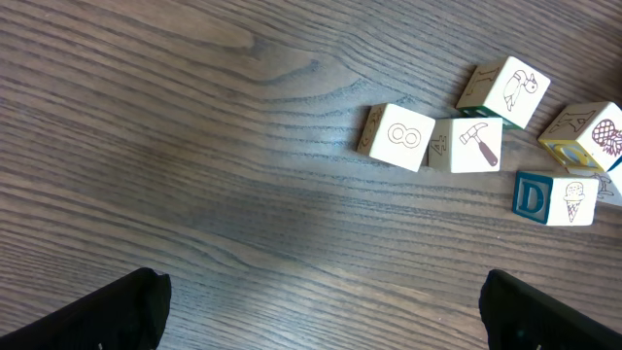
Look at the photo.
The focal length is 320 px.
<question>What does the whitish football cube at <398, 127> measure across? Roughly is fine.</question>
<answer>It measures about 4 cm.</answer>
<question>Find the depth of the whitish bone cube at <465, 142>. Roughly is fine.</question>
<answer>Depth: 18 cm.</answer>
<question>Report the point-to-point distance between the whitish bone cube at <465, 142> and the whitish football cube at <398, 127>. Roughly is fine.</question>
<answer>approx 4 cm</answer>
